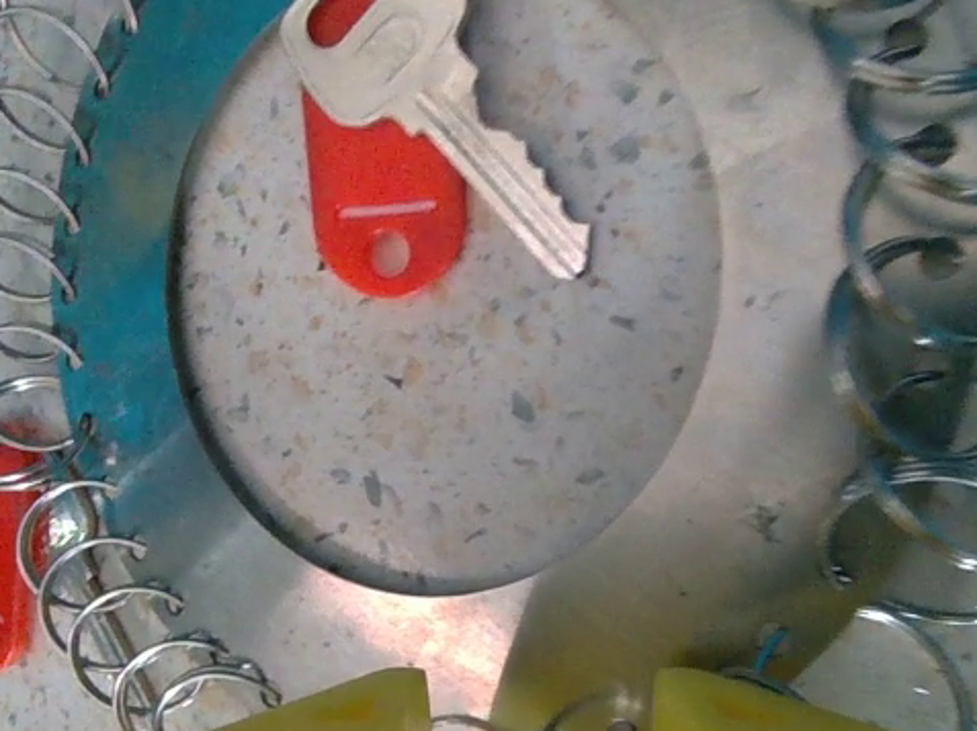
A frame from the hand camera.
Rotate this image 180 degrees: would the red plastic tag at (386, 191) then appear lower than the silver key at (398, 68)?
=> no
If you scatter-plot the objects' pixel coordinates on matplotlib's default y-up axes without inverting them, which of the silver key at (398, 68) or the red plastic tag at (386, 191) is plotted higher?
=> the red plastic tag
